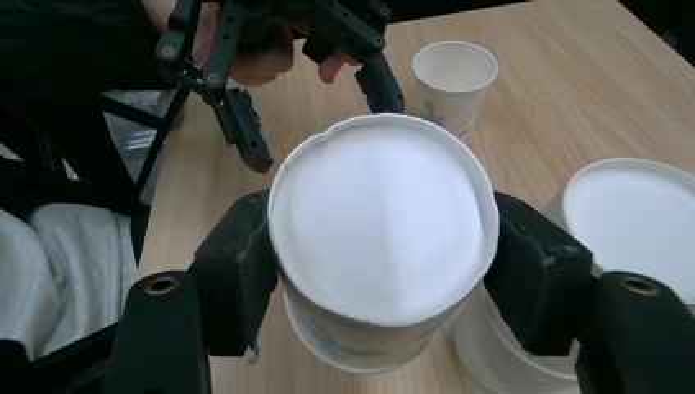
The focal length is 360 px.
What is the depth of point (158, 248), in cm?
33.2
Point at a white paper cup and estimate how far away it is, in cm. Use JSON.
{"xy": [384, 217], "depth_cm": 8.3}
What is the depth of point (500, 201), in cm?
9.1
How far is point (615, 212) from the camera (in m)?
0.115
